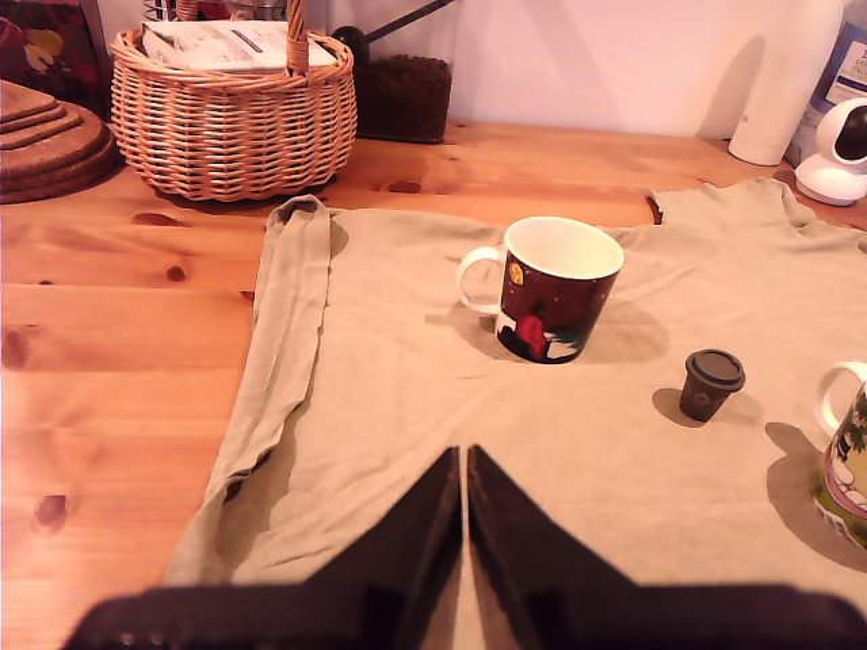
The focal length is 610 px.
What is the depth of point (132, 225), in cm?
51.6
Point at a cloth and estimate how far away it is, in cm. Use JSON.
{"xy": [371, 373], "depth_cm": 40.5}
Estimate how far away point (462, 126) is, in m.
0.783
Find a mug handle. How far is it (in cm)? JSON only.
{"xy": [482, 253], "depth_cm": 43.0}
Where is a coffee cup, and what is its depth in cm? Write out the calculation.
Pixel: (552, 251)
Endpoints: (472, 251), (600, 312)
Size in pixels = sqrt((600 - 472)^2 + (312 - 251)^2) = 142 px
Actual size ≈ 9.8 cm
Distance = focal length * actual size / size in pixels = 610 * 9.8 / 142 = 42.1 cm
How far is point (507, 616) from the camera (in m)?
0.080
